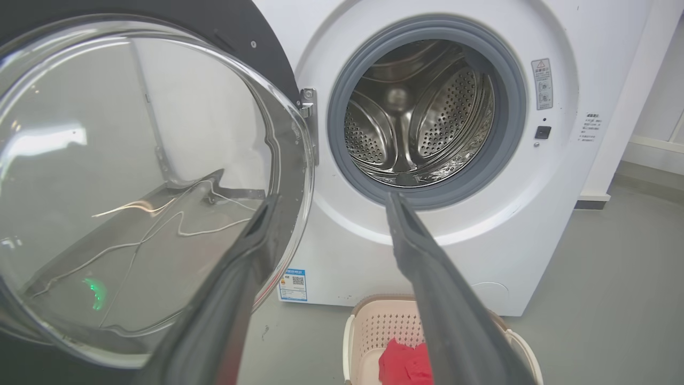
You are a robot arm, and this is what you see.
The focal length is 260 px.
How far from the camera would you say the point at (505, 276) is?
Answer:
That's 0.581 metres.
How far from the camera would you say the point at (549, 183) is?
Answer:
That's 0.471 metres.
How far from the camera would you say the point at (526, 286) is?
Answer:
That's 0.590 metres.
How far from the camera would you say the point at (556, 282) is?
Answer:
That's 0.768 metres.
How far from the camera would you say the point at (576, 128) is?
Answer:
That's 0.424 metres.
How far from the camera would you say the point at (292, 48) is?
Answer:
That's 0.414 metres.
